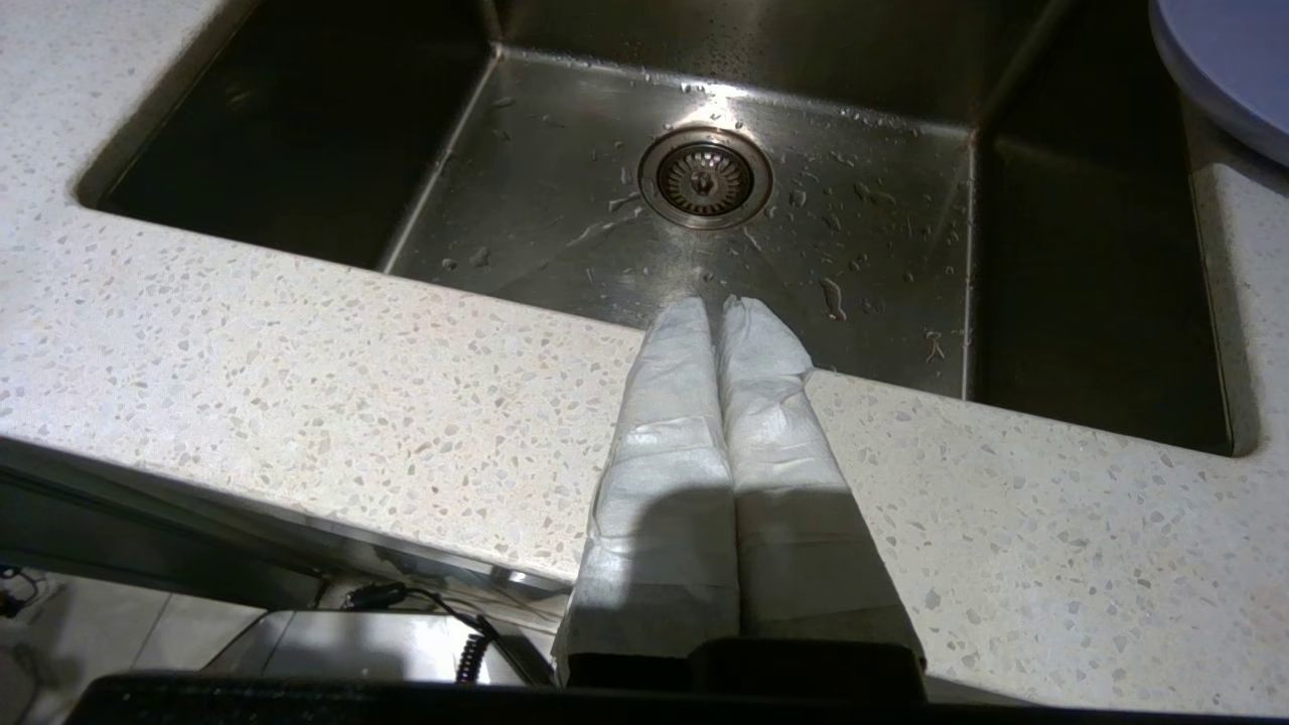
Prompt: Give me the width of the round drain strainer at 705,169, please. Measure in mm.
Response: My estimate is 115 millimeters.

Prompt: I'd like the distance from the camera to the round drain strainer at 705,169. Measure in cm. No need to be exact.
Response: The round drain strainer at 705,169 sits about 58 centimeters away.

